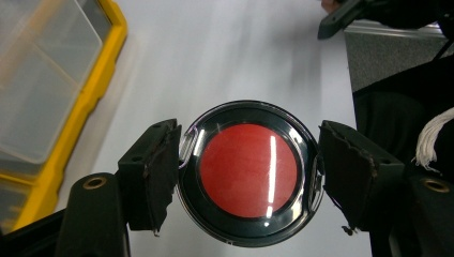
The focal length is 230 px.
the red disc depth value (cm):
8
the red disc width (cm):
4
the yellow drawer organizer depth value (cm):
26
